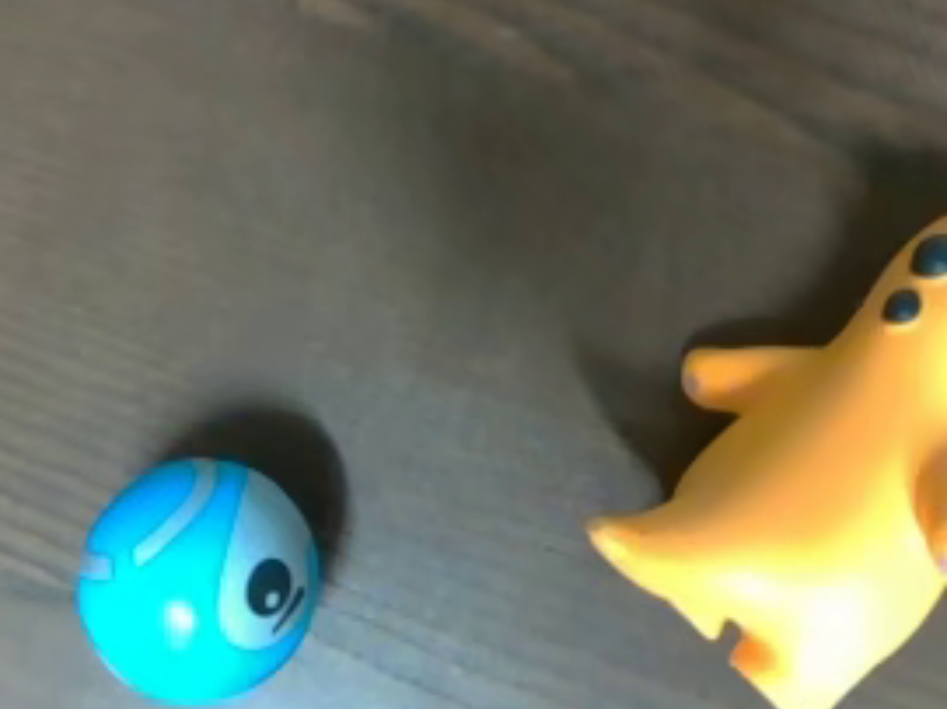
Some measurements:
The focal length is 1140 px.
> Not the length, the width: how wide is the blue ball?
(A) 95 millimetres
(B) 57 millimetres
B
